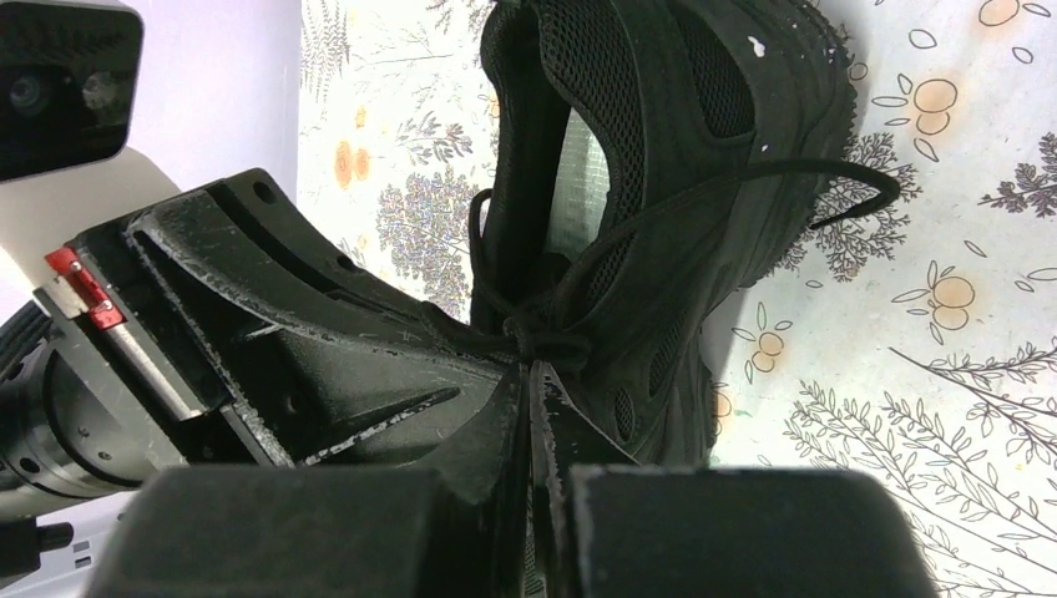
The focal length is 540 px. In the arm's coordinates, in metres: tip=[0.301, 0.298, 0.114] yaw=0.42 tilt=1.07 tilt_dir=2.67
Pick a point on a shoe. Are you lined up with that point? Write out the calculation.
Shoe: at (702, 81)
Going straight down, the gripper lands at: (612, 353)
Offset right in the picture ≈ 0.028 m
Offset up in the picture ≈ 0.077 m
Picture right, in the arm's axes = (cos(yaw), sin(yaw)) = (cos(0.42), sin(0.42)) = (0.913, 0.408)
Picture up, in the arm's axes = (-sin(yaw), cos(yaw)) = (-0.408, 0.913)
Move = offset right · picture right + offset up · picture up = 0.028 · (0.913, 0.408) + 0.077 · (-0.408, 0.913) = (-0.006, 0.082) m
New position = tip + move = (0.301, 0.298) + (-0.006, 0.082) = (0.295, 0.380) m
Length of the move = √((-0.006)² + 0.082²) = 0.082 m
Lined up (within 0.02 m)? 0.082 ≥ 0.02, so no
